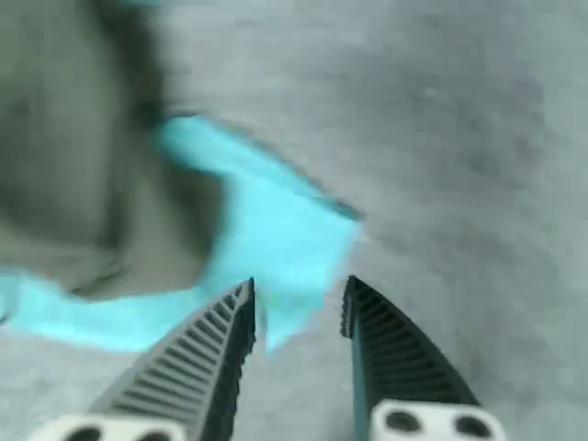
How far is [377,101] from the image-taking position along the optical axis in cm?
21.3

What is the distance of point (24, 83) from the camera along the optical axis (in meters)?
0.184

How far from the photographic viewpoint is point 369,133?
21.7cm

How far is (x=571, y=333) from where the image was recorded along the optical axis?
0.815 ft

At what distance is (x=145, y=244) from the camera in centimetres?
18.6

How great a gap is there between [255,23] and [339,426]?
0.237 meters

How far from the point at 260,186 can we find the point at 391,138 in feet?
0.242

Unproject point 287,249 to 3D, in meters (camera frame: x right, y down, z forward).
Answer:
(-0.003, 0.015, 0.225)

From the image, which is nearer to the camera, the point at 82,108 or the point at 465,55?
the point at 82,108

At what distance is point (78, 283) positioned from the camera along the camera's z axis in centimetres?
19.5

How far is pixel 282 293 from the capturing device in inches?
8.93

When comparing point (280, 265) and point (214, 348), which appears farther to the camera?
point (280, 265)

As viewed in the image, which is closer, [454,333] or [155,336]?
[155,336]

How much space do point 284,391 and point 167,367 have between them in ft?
0.592

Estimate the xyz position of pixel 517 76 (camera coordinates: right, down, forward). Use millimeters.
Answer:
(114, -74, 211)

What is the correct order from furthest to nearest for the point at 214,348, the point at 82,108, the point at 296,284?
1. the point at 296,284
2. the point at 82,108
3. the point at 214,348

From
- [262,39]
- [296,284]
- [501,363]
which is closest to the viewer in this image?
[262,39]

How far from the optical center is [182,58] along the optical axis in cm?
20.7

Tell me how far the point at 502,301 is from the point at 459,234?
0.164ft

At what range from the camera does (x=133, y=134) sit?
189mm

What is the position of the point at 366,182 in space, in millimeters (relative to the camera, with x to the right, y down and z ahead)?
(40, -22, 224)

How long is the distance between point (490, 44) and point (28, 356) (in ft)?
1.019

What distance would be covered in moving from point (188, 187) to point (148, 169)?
22 mm
